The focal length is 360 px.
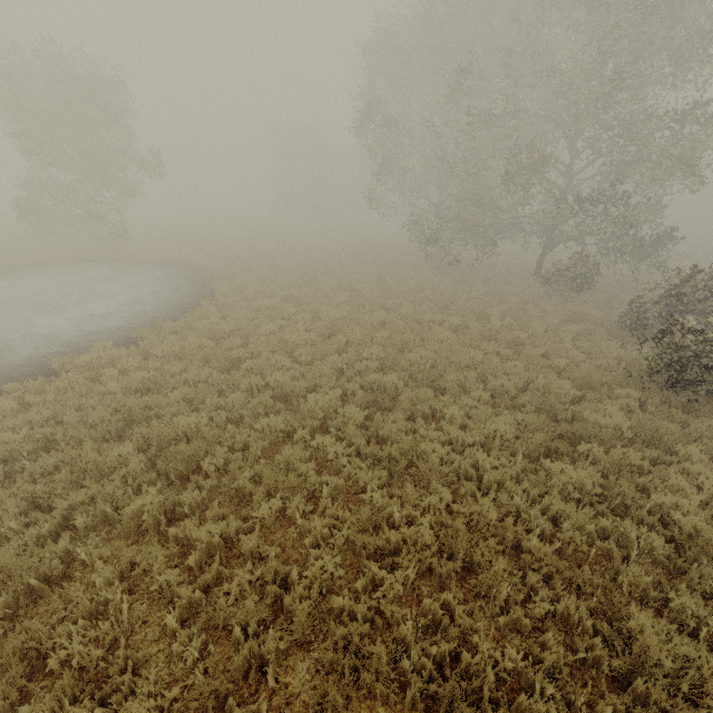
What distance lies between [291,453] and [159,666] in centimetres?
324

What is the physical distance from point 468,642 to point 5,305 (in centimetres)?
1961

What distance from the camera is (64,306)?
583 inches

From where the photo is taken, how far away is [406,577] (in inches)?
177

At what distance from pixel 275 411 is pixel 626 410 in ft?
28.4

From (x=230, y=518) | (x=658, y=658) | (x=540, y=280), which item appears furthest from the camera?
(x=540, y=280)

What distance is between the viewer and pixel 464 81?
17453mm

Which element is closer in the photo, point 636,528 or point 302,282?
point 636,528

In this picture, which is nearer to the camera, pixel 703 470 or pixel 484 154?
pixel 703 470

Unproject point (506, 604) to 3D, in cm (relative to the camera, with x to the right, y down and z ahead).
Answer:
(193, 319, 459)

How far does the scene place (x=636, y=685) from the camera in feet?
12.3

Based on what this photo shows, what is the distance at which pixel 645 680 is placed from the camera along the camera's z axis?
3.98 metres

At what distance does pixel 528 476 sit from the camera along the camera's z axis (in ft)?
21.5

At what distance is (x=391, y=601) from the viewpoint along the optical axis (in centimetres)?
458

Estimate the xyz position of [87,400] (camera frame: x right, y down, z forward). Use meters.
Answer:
(-6.12, 1.00, 8.11)

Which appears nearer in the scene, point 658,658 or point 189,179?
point 658,658

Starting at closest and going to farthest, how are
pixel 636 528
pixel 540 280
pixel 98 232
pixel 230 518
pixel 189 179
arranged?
pixel 230 518, pixel 636 528, pixel 540 280, pixel 98 232, pixel 189 179

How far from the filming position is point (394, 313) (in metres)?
14.8

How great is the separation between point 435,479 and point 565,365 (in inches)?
297

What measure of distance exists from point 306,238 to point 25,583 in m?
33.0

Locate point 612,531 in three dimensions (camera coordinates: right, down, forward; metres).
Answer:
(4.05, 2.78, 5.64)

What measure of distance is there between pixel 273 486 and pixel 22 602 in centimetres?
323

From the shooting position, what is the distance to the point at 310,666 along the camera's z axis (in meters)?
4.00
